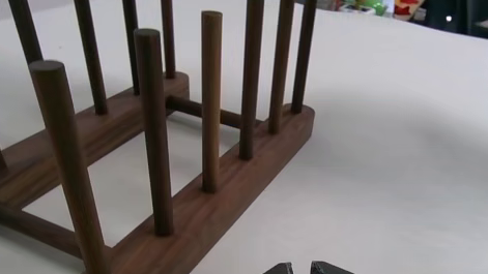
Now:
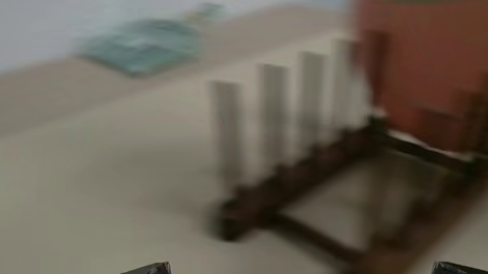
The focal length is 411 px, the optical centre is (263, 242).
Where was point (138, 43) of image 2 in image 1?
out of view
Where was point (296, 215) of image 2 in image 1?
[37, 208]
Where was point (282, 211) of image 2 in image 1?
[13, 205]
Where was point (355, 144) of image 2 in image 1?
[126, 107]
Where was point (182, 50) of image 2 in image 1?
out of view
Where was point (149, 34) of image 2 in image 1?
out of view
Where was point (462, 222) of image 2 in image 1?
[256, 188]
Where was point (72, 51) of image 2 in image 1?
out of view
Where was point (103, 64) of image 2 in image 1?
out of view
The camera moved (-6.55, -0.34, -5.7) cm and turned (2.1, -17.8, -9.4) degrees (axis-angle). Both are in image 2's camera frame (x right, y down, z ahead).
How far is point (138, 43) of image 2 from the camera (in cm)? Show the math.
Match in image 1: out of view, so can't triangulate
Estimated depth ~ 55.6 cm
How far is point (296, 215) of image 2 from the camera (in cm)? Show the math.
Match in image 1: (37, 208)
Lens distortion: small
With the camera's turn undone = (37, 208) rotated by (-2.1, 17.8, 9.4) degrees = (189, 203)
Shift in x = 189 - 296 = -107 px
Pixels from centre = 189 - 263 = -74 px
Depth = (focal length * move right - pixels from centre * move ahead) / shift = (411 * (-6.55) - (-74) * (-5.7)) / (-107) = (-2692.05 - 421.8) / (-107) = -3113.85 / (-107) = 29.1 cm
